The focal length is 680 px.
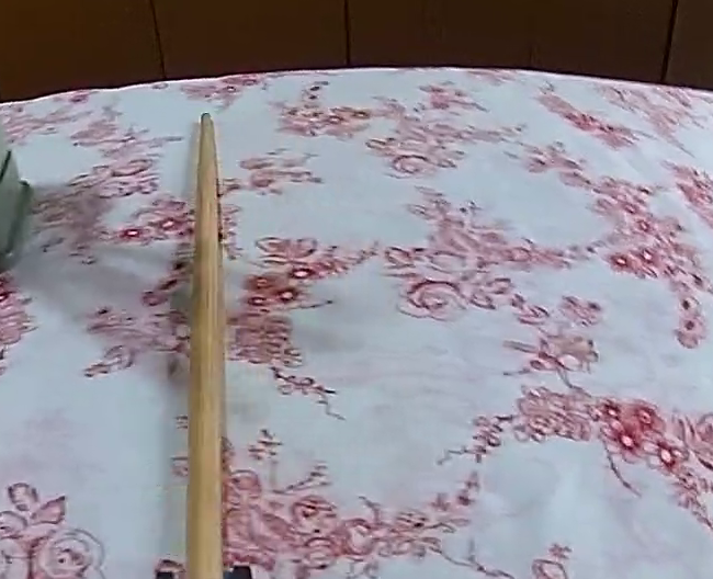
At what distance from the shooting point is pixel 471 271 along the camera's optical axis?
20.7 centimetres

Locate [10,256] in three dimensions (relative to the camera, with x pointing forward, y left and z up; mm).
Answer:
(202, 112, 15)

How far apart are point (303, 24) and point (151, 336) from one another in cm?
125.6

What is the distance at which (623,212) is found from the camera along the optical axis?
0.244 metres

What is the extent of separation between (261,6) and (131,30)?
10.19 inches

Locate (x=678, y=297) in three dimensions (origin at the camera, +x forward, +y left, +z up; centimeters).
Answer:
(20.7, -10.8, 0.2)

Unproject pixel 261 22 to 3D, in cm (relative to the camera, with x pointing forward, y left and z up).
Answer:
(128.2, 16.3, 54.4)

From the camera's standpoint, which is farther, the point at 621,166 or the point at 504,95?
the point at 504,95

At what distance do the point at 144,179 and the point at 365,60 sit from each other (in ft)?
4.025

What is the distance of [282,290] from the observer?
19.5 cm

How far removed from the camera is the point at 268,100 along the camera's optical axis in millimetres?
301

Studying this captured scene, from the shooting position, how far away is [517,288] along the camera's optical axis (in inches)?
7.95

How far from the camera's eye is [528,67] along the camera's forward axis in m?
1.453

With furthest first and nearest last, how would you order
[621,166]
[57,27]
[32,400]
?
1. [57,27]
2. [621,166]
3. [32,400]

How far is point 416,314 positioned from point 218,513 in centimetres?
8.4

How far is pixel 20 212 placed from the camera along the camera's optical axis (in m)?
0.219

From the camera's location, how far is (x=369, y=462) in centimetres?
14.9

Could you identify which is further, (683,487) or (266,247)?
(266,247)

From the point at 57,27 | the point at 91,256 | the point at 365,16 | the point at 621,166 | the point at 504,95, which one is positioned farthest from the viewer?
the point at 365,16

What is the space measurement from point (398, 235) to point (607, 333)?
0.239 feet

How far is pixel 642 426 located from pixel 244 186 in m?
0.155

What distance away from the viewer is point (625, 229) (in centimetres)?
23.4

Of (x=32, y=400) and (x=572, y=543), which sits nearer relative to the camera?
(x=572, y=543)
